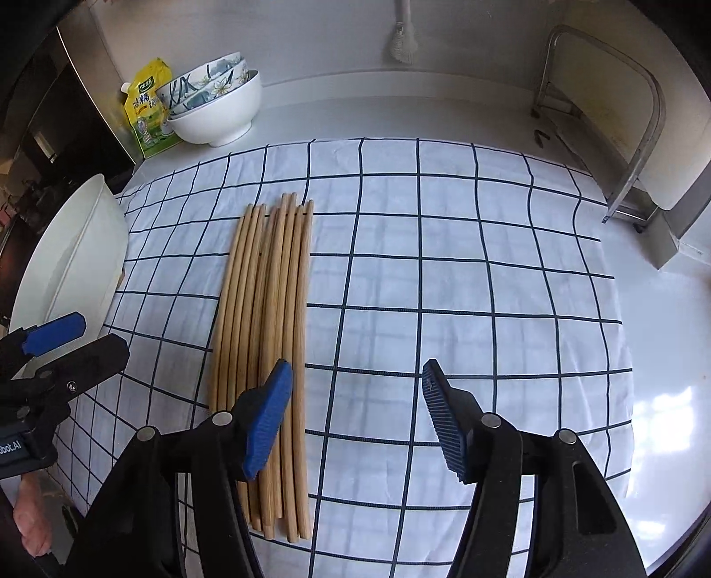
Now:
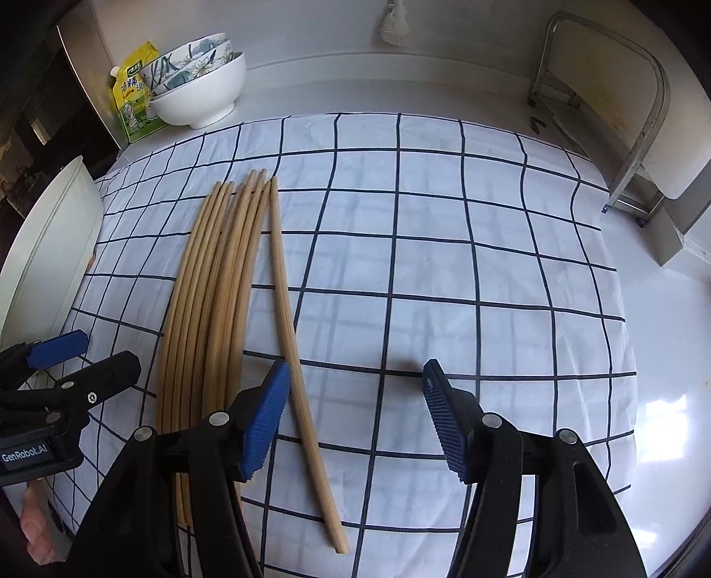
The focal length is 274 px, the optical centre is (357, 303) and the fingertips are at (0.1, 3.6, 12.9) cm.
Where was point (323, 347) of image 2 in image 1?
[365, 356]
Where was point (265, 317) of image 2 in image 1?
[312, 333]
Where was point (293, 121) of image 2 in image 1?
[319, 145]
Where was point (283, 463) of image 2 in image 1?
[334, 458]
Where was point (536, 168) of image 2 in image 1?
[541, 188]
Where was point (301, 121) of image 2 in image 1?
[327, 146]
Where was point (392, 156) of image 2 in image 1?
[413, 181]
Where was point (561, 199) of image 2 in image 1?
[564, 215]
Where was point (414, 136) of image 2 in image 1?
[432, 162]
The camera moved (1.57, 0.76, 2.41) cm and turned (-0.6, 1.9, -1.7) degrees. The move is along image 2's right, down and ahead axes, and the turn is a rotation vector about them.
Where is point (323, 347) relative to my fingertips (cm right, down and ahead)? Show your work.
Match in image 1: (365, 356)
Lens distortion: small
With the camera's turn undone = (365, 356) rotated by (0.6, -1.9, 1.7) degrees = (354, 353)
Parallax in x = 354 - 323 = 31 px
Pixels from centre = 354 - 357 = -3 px
Depth = (focal length * move right - pixels from centre * move ahead) / parallax = (274 * 1.57 - (-3) * 2.41) / 31 = (430.18 - (-7.23)) / 31 = 437.41 / 31 = 14.1 cm
Right of the camera = (x - centre x) * depth / focal length = (323 - 357) * 14.1 / 274 = -1.7 cm
Down from the camera = (y - centre y) * depth / focal length = (347 - 303) * 14.1 / 274 = 2.3 cm
From the fingertips = (right, down, depth) - fingertips = (-1.7, 2.3, 14.1) - (0.1, 3.6, 12.9) = (-1.8, -1.3, 1.2) cm
Between the fingers? maybe
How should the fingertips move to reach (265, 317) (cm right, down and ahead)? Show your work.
Match in image 1: (312, 333)
Lens distortion: too large to triangulate
Estimated depth ≈ 14.3 cm
Right of the camera ≈ -5.0 cm
Down from the camera ≈ 0.8 cm
From the fingertips = (right, down, depth) - fingertips = (-5.0, 0.8, 14.3) - (0.1, 3.6, 12.9) = (-5.1, -2.8, 1.4) cm
Between the fingers? no
